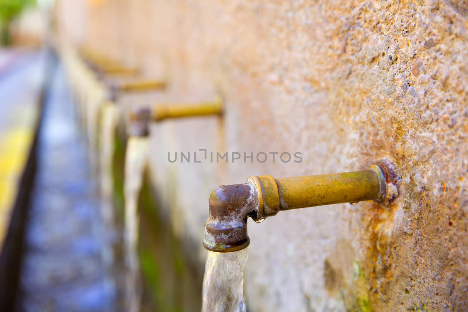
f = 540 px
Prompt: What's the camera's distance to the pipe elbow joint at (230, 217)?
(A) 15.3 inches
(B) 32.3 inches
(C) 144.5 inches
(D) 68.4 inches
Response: (A) 15.3 inches

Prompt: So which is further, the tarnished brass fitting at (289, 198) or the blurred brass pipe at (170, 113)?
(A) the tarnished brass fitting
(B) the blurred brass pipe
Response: (B) the blurred brass pipe

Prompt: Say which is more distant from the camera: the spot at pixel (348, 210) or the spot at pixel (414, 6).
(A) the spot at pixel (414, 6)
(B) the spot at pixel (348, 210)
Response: (B) the spot at pixel (348, 210)

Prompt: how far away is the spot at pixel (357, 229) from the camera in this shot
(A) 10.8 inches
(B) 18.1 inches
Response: (B) 18.1 inches

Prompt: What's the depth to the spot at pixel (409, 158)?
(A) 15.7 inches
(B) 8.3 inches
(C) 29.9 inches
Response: (A) 15.7 inches

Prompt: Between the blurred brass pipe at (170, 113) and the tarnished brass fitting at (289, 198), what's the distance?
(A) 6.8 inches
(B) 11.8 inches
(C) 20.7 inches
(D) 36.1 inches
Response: (B) 11.8 inches

